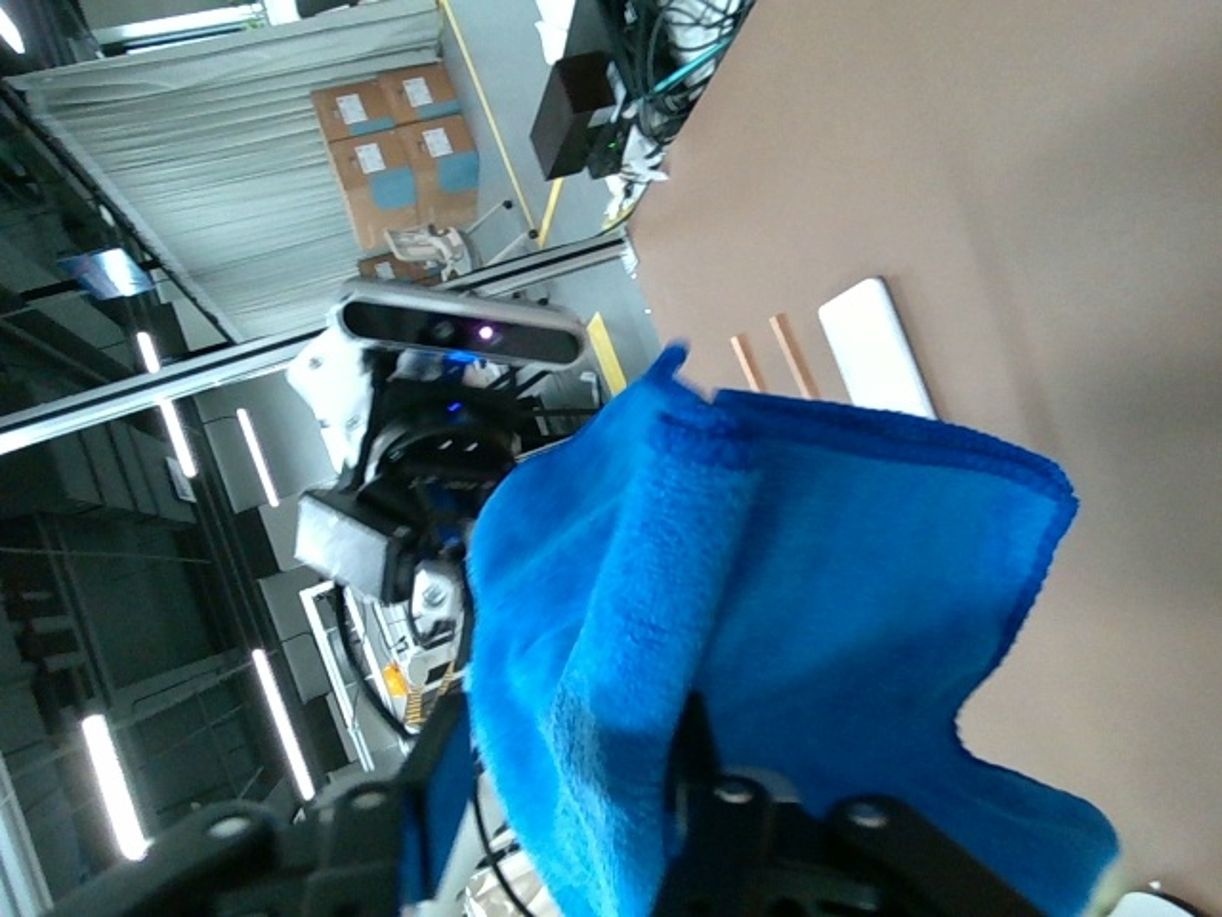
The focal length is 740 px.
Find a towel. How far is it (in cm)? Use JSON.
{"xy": [825, 568], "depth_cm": 15.1}
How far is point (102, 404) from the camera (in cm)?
110.6
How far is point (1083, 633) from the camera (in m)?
0.636
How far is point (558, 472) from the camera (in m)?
0.172
